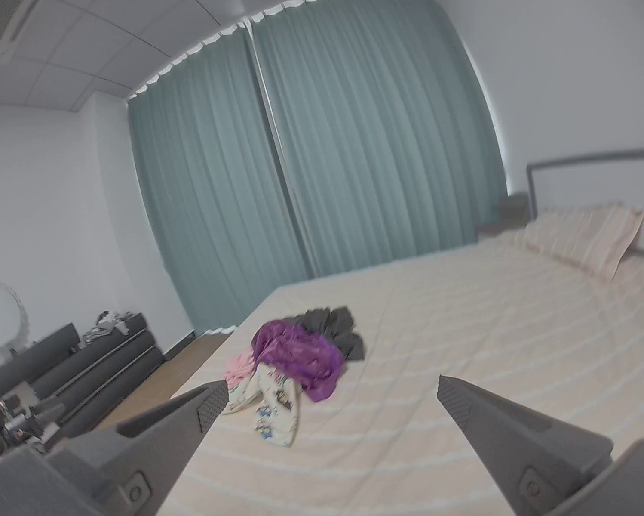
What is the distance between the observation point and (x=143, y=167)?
1.86 metres

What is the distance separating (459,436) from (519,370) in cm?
20.6

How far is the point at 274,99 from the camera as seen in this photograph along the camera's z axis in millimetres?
1544

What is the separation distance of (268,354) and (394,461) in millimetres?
431

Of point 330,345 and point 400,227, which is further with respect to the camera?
point 400,227

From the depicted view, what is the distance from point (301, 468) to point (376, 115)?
1.92 m

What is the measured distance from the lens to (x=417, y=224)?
1616mm

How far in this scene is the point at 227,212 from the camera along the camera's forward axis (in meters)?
1.84

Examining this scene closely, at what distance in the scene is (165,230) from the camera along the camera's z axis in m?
1.98

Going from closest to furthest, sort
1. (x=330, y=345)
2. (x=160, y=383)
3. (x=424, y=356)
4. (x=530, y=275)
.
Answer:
(x=424, y=356) < (x=330, y=345) < (x=530, y=275) < (x=160, y=383)

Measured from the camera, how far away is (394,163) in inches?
60.81

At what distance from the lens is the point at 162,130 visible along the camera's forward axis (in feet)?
5.74

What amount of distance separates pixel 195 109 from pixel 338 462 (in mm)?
2495

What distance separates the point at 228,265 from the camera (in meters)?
1.97

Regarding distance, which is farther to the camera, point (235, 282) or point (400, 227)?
point (235, 282)

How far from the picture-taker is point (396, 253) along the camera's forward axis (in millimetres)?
1685

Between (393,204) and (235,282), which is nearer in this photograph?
(393,204)

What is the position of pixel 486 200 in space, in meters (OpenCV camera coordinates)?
(1.330, -0.483, 1.522)

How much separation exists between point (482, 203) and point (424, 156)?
0.62m

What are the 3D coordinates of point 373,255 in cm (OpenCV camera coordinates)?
(40.7, -1.9, 171.9)

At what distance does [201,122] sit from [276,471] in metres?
2.34

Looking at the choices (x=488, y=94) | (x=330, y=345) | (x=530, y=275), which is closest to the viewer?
(x=330, y=345)

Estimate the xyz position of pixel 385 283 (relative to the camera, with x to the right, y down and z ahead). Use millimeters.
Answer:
(322, 128, 1085)
